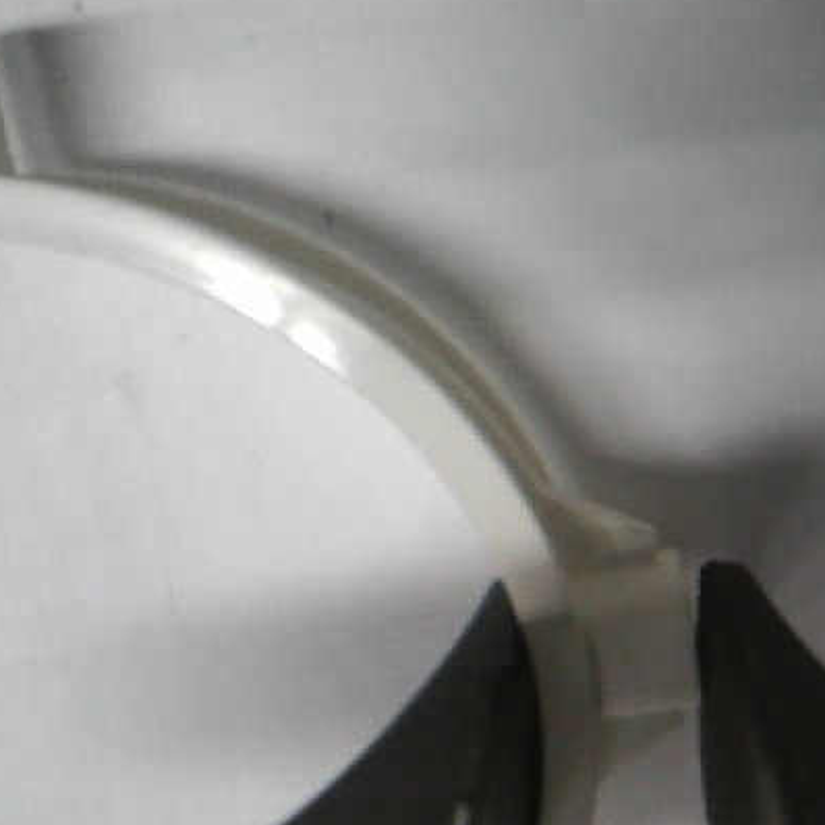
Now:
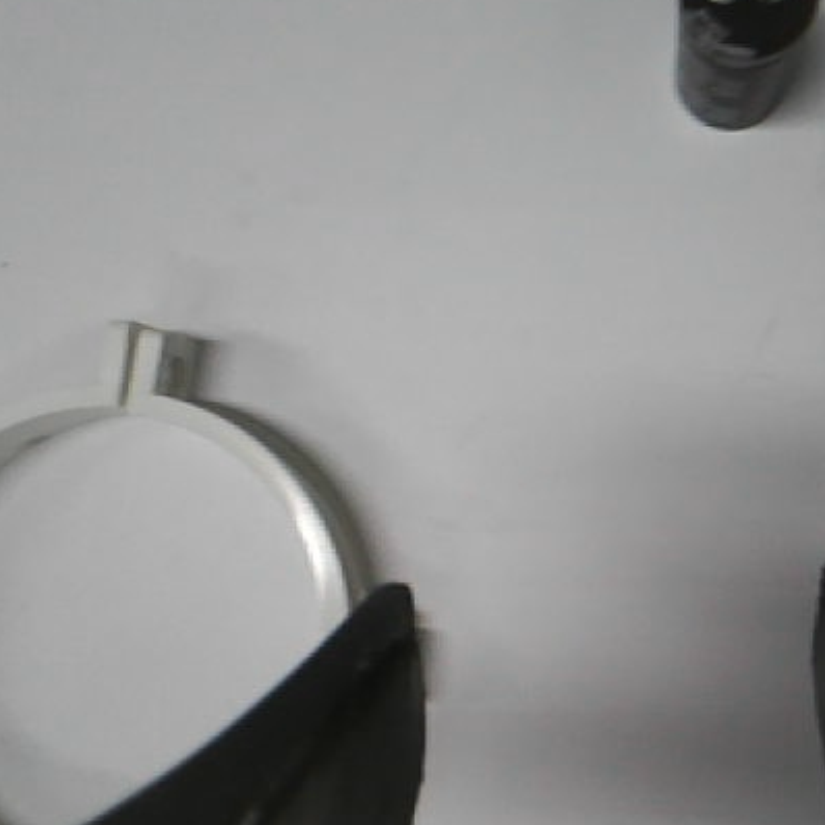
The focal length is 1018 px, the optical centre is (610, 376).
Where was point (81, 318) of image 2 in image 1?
out of view
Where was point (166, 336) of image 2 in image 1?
out of view
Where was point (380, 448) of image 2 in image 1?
out of view
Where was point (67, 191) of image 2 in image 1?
out of view
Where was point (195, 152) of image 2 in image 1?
out of view
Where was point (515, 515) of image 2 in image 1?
out of view
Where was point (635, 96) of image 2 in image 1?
out of view
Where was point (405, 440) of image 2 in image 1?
out of view
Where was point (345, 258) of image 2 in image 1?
out of view
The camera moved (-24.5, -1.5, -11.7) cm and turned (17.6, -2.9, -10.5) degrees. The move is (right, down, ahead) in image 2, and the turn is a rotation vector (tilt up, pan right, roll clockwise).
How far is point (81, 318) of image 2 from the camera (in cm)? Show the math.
Match in image 1: out of view, so can't triangulate
Depth ≈ 25.8 cm
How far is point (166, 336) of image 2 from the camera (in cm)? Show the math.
Match in image 1: out of view, so can't triangulate
Depth ≈ 25.4 cm
